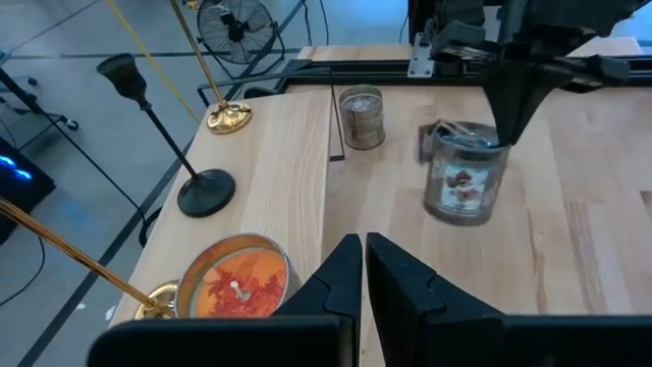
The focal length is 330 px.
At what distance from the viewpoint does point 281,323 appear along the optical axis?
0.035 m

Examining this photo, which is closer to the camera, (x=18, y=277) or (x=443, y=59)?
(x=443, y=59)

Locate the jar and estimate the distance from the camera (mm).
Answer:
(464, 188), 342 mm

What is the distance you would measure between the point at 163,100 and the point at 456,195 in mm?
2727

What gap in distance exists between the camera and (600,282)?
395 mm

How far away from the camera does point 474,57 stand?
1.089ft

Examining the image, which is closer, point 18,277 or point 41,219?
point 18,277

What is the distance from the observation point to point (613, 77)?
0.314 m

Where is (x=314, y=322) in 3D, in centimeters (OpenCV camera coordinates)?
(-0.2, 1.4, 3.5)

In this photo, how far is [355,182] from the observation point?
1.843 ft

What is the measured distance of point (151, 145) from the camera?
222.3 centimetres

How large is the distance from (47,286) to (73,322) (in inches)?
12.63

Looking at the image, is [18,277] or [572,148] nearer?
[572,148]

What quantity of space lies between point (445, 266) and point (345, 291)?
0.412m

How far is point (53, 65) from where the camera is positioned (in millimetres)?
3329

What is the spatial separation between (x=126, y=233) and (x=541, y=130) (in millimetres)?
1952

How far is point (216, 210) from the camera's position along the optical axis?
365 millimetres

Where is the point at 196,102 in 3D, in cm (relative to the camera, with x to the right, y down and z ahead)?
(-99.6, -63.2, 246.6)
